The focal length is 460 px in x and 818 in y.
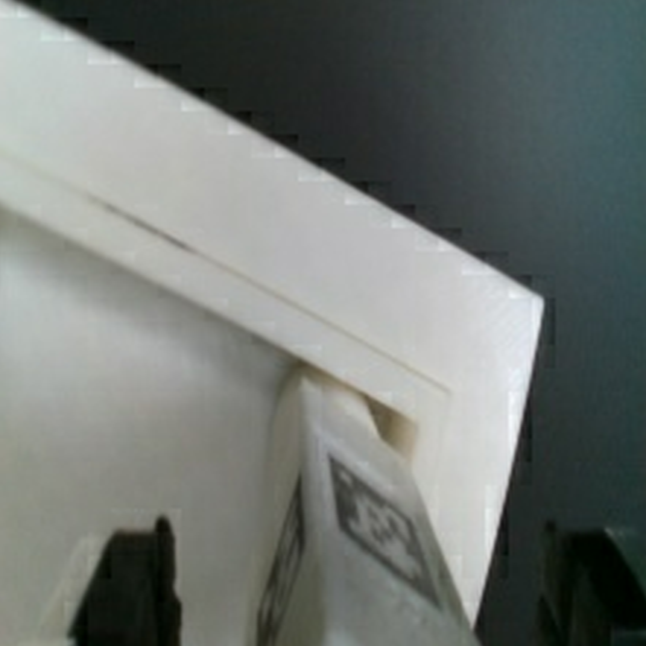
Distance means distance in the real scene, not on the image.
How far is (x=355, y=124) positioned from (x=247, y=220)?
0.04 m

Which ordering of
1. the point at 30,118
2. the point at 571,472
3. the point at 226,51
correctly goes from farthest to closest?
the point at 571,472 > the point at 226,51 > the point at 30,118

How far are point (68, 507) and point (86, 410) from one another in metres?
0.02

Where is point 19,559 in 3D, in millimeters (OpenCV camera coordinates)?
(-92, 40, 141)

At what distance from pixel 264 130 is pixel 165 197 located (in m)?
0.04

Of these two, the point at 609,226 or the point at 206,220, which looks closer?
the point at 206,220

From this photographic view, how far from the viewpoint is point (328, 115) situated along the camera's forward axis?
139 millimetres

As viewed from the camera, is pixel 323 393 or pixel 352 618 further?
pixel 323 393

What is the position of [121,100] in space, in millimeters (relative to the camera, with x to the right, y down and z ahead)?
(-47, -29, 107)

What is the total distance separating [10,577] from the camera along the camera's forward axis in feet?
0.46

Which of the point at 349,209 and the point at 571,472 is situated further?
the point at 571,472

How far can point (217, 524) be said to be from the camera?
14.6 cm

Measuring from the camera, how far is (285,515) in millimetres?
84

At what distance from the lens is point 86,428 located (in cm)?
13.9

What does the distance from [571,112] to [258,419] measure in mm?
113

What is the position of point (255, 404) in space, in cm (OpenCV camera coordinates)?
(-2.1, 1.4, 14.3)

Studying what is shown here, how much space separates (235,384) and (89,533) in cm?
5.1

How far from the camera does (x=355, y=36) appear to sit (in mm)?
138

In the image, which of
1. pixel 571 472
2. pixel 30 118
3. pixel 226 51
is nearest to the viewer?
pixel 30 118

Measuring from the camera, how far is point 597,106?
5.81 inches

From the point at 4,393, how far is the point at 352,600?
0.12 m

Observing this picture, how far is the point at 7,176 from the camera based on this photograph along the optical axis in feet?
0.35

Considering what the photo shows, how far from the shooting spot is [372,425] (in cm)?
12.5
